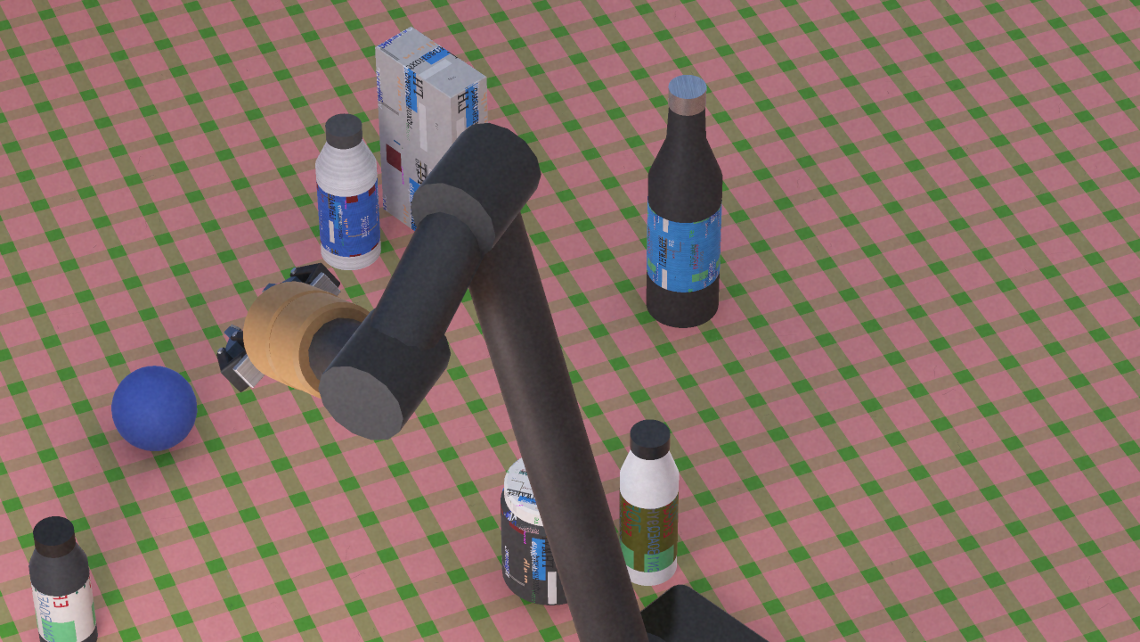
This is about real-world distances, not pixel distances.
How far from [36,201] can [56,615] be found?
20.84 inches

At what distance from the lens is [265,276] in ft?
9.983

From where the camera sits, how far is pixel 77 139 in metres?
3.174

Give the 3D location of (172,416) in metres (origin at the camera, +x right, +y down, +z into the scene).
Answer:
(-0.311, 0.075, 2.852)

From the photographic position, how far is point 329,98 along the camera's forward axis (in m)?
3.213

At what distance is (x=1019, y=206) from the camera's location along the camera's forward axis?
3105 millimetres

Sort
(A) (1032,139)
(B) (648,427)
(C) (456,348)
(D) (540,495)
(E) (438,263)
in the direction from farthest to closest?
1. (A) (1032,139)
2. (C) (456,348)
3. (B) (648,427)
4. (D) (540,495)
5. (E) (438,263)

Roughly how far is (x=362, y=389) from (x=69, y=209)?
906 millimetres

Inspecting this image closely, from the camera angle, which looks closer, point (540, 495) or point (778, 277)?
point (540, 495)

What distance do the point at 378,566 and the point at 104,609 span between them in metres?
0.211

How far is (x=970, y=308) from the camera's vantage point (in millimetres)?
3012

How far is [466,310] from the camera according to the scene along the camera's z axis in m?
3.011

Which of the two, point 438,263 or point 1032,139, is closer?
point 438,263

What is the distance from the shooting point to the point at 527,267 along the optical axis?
232.9 cm

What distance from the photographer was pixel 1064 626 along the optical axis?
275.3cm

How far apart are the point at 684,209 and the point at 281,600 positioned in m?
0.453

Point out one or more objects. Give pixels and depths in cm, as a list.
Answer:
- ball (154, 408): 284.6 cm

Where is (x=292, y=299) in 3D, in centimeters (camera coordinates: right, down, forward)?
(-18.1, -1.4, 238.3)
